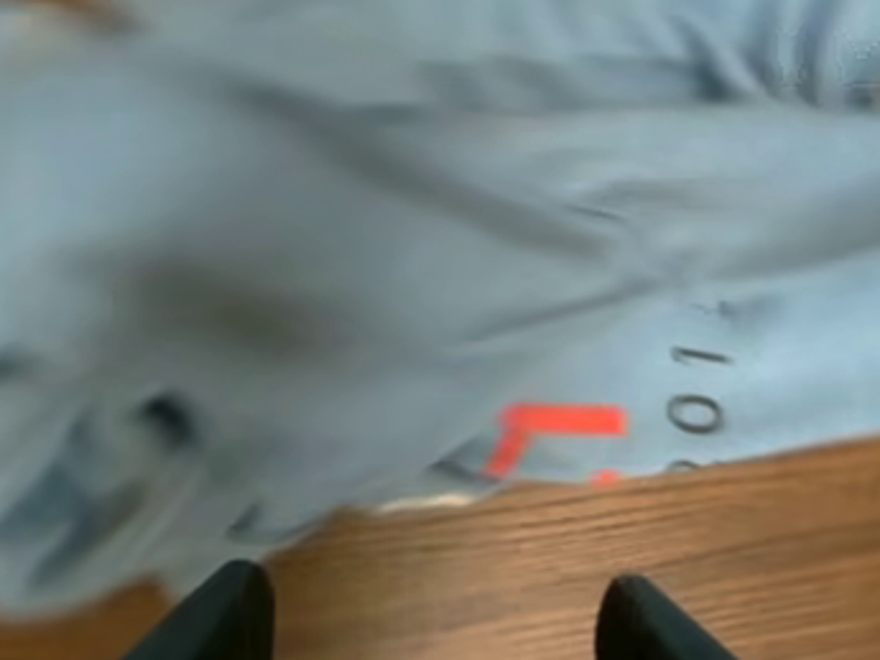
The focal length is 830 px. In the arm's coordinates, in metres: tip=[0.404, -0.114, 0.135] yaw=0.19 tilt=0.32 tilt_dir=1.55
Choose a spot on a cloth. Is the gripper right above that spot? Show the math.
Cloth: pixel (475, 166)
Spot straight below the gripper: (402, 360)
Offset right in the image ≈ 0.020 m
Offset up in the image ≈ 0.054 m
Image right, in the arm's axes = (cos(yaw), sin(yaw)) = (cos(0.19), sin(0.19)) = (0.982, 0.189)
Image up, in the arm's axes = (-sin(yaw), cos(yaw)) = (-0.189, 0.982)
Move = offset right · image right + offset up · image up = 0.020 · (0.982, 0.189) + 0.054 · (-0.189, 0.982) = (0.009, 0.057) m
New position = tip + move = (0.404, -0.114) + (0.009, 0.057) = (0.413, -0.057) m
Distance to move = √(0.009² + 0.057²) = 0.058 m
Lined up (within 0.02 m)? 0.058 ≥ 0.02, so no
